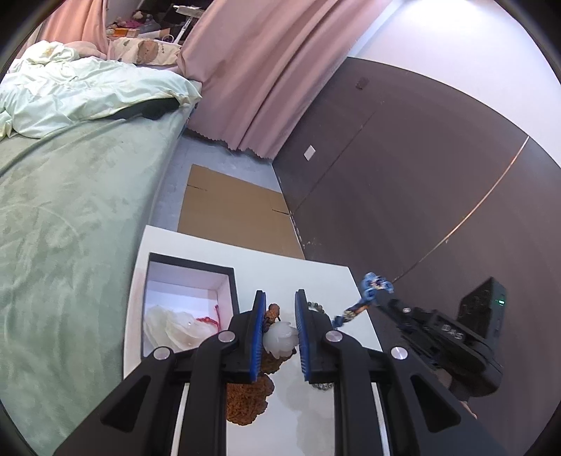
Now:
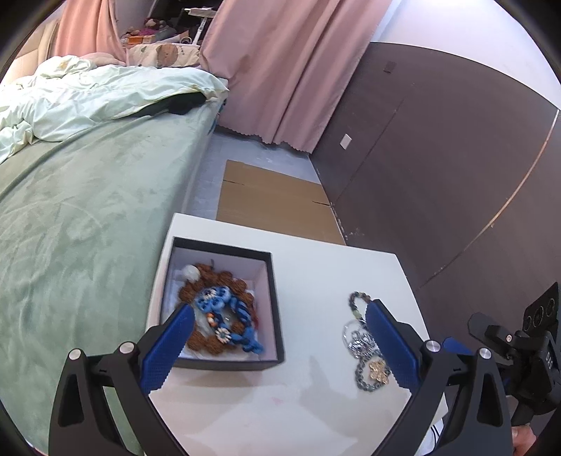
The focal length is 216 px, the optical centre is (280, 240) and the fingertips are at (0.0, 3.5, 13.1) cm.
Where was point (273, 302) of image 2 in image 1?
[235, 311]
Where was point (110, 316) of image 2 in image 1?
[91, 323]
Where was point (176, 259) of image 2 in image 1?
[151, 271]
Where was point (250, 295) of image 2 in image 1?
[215, 304]
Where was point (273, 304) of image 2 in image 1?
[235, 313]
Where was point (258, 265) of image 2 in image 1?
[222, 278]
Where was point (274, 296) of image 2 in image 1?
[236, 306]
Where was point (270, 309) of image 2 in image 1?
[232, 318]
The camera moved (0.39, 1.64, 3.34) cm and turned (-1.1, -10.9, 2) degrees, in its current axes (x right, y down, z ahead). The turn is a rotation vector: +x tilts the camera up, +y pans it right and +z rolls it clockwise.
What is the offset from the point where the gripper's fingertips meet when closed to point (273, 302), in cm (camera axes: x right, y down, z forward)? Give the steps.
In image 1: (235, 311)
Lens distortion: small
With the camera's turn undone = (235, 311) rotated by (1.1, 10.9, -2) degrees = (279, 306)
Disparity in x = 279 - 273 = 6 px, too small to triangulate
Depth by eye: about 19.9 cm
Right of the camera = (x - centre x) * depth / focal length = (273 - 280) * 19.9 / 216 = -0.6 cm
Down from the camera = (y - centre y) * depth / focal length = (302 - 240) * 19.9 / 216 = 5.7 cm
From the fingertips = (right, down, depth) - fingertips = (-0.6, 5.7, 19.9) - (0.0, 3.5, 13.1) = (-0.6, 2.2, 6.8) cm
Between the fingers? no
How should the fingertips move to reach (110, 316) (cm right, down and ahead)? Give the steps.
In image 1: (91, 323)
Lens distortion: too large to triangulate
Depth by eye: about 16.7 cm
Right of the camera: about -18.3 cm
Down from the camera: about 8.2 cm
From the fingertips = (right, down, depth) - fingertips = (-18.3, 8.2, 16.7) - (0.0, 3.5, 13.1) = (-18.3, 4.7, 3.6) cm
Between the fingers? no
